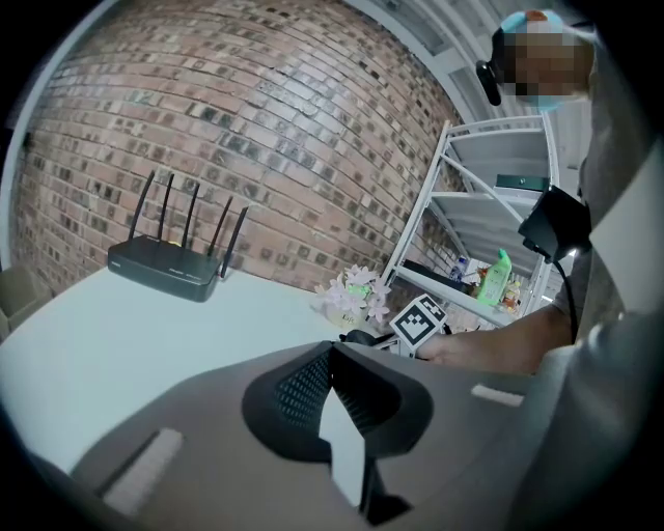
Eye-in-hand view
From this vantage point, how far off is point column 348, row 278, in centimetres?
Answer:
44.0 centimetres
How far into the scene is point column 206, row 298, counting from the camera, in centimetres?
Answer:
28.6 centimetres
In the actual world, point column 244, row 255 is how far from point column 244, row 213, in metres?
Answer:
0.188 metres
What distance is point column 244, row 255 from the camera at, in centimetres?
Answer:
49.6 centimetres
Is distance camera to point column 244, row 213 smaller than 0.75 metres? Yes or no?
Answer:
Yes
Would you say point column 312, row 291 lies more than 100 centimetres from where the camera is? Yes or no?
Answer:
No
